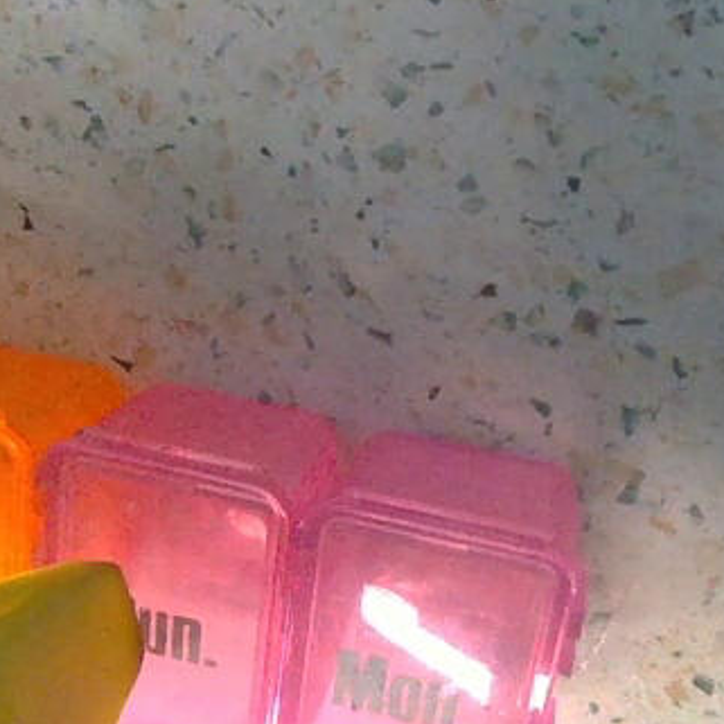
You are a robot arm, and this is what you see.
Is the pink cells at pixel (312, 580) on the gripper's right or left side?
left
